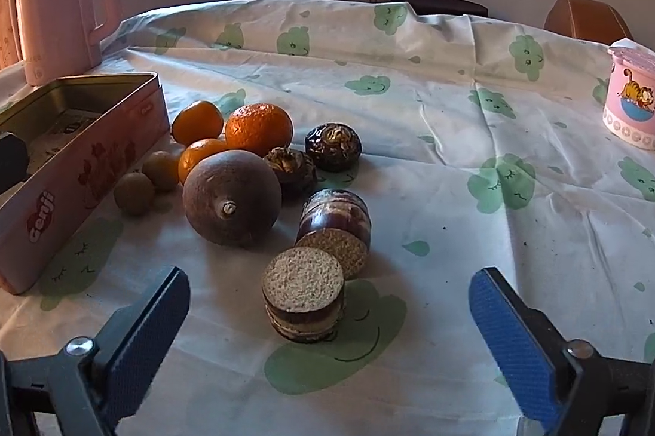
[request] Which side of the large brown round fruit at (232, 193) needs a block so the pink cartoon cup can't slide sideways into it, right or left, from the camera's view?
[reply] Right.
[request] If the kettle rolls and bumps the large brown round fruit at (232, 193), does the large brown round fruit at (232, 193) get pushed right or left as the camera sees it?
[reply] Right.
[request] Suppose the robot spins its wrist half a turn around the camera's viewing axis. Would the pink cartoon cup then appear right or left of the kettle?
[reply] Left.
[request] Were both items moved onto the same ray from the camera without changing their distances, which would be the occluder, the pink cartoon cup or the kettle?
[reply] The pink cartoon cup.
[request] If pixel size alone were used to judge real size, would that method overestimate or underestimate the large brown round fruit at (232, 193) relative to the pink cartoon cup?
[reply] Overestimate.
